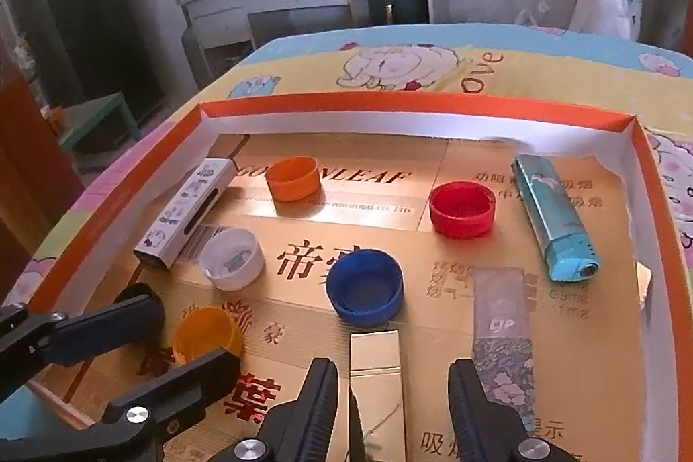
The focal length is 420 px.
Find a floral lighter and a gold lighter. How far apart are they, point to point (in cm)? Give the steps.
Floral lighter: at (501, 341), depth ≈ 13.1 cm
Gold lighter: at (377, 415), depth ≈ 12.8 cm
Difference across the image ≈ 4.7 cm
Depth difference = 13.1 − 12.8 = 0.3 cm
Straight-line distance = √(difference across the image² + depth difference²) = √(4.7² + 0.3²) = 4.7 cm
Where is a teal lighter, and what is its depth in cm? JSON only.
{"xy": [553, 220], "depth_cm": 16.9}
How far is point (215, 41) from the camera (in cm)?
165.8
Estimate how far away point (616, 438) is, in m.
0.121
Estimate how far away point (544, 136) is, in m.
0.221
